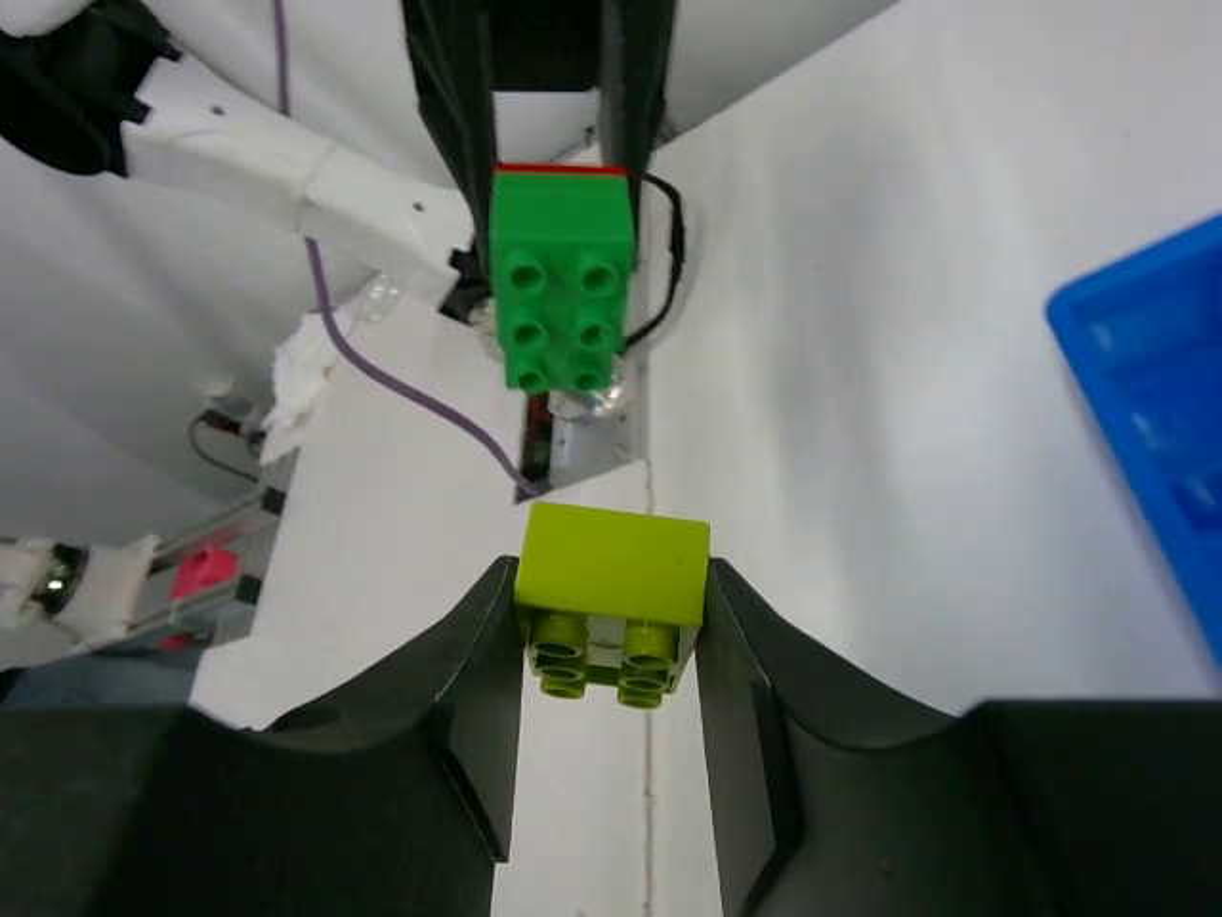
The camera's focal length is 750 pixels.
(1) Roughly how long would you say the green brick near (562, 239) is in cm? No need to be exact. Format: JSON
Solution: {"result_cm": 5}
(2) Could you tell me the width of the green brick near (562, 239) in cm? No need to be exact. Format: JSON
Solution: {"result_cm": 3}
(3) Range to the bright blue plastic tray in cm? No need to be exact. Format: JSON
Solution: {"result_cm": 33}
(4) Camera-to-green brick near (562, 239) range in cm? No need to be exact. Format: JSON
Solution: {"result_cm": 16}
